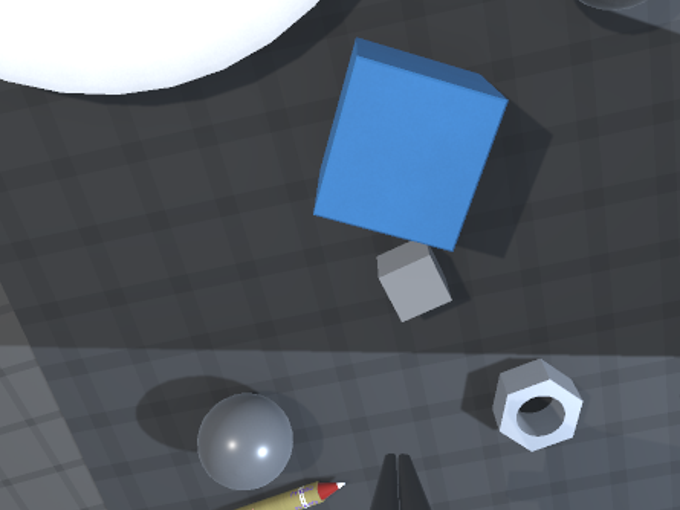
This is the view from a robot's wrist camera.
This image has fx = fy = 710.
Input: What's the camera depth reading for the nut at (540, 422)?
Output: Estimated at 0.307 m.
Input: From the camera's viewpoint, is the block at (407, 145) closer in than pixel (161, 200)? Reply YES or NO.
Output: YES
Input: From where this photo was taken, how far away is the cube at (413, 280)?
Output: Roughly 0.267 m from the viewpoint.
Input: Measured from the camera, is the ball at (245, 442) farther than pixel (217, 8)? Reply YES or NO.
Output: YES
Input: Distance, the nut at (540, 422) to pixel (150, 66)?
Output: Best guess: 0.215 m.
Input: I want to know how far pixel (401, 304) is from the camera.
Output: Roughly 0.271 m.
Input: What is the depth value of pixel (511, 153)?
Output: I'd estimate 0.269 m.
